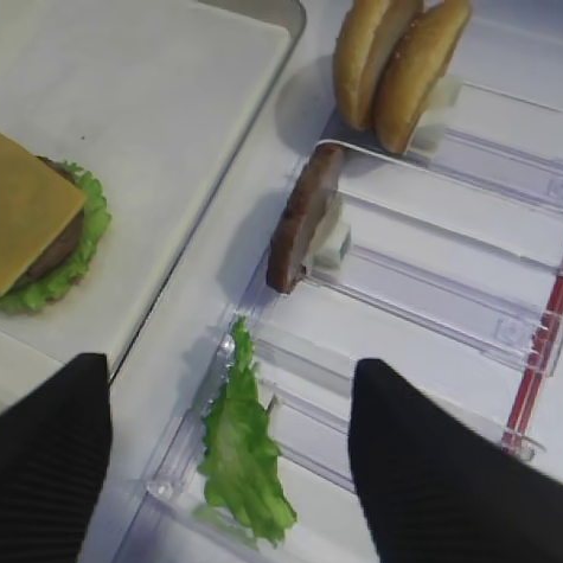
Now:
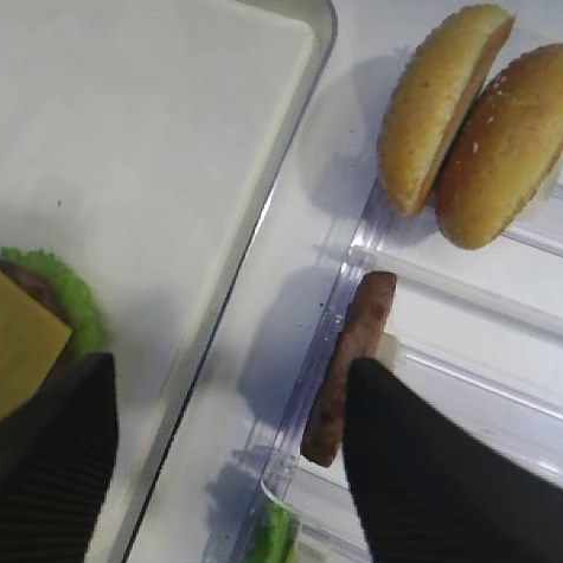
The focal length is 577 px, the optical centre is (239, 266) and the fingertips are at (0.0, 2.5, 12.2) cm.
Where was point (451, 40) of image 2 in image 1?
out of view
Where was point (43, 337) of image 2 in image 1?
[63, 202]
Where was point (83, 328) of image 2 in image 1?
[94, 213]
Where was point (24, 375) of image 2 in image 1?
[42, 229]
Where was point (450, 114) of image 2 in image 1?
[379, 20]
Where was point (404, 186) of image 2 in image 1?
[350, 76]
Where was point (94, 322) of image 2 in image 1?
[103, 210]
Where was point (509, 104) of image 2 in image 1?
[418, 26]
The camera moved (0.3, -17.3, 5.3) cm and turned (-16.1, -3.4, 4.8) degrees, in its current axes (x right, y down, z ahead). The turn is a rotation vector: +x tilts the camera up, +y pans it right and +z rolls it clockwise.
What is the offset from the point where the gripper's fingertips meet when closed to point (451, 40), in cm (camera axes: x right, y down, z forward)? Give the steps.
In image 1: out of view, so can't triangulate
Estimated depth ≈ 22.4 cm
Right of the camera = (x − centre x) × depth ÷ focal length = (451 − 239) × 22.4 ÷ 577 = 8.2 cm
Down from the camera = (y − centre y) × depth ÷ focal length = (40 − 266) × 22.4 ÷ 577 = -8.8 cm
From the fingertips = (right, down, depth) − fingertips = (8.2, -8.8, 22.4) − (0.0, 2.5, 12.2) = (8.2, -11.3, 10.2) cm
Between the fingers? no
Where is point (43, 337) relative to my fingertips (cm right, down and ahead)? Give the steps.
In image 1: (63, 202)
Lens distortion: small
Without the rotation = (63, 202) rotated by (16.1, 3.4, -4.8) degrees = (77, 46)
Disparity in y = 46 − 337 = -291 px
Pixels from centre = 46 − 266 = -220 px
Depth = (focal length × move down − pixels from centre × move ahead) ÷ disparity = (577 × (-17.3) − (-220) × 5.3) ÷ (-291) = (-9982.1 − (-1166)) ÷ (-291) = -8816.1 ÷ (-291) = 30.3 cm
Right of the camera = (x − centre x) × depth ÷ focal length = (43 − 239) × 30.3 ÷ 577 = -10.3 cm
Down from the camera = (y − centre y) × depth ÷ focal length = (337 − 266) × 30.3 ÷ 577 = 3.7 cm
From the fingertips = (right, down, depth) − fingertips = (-10.3, 3.7, 30.3) − (0.0, 2.5, 12.2) = (-10.3, 1.2, 18.1) cm
Between the fingers? no
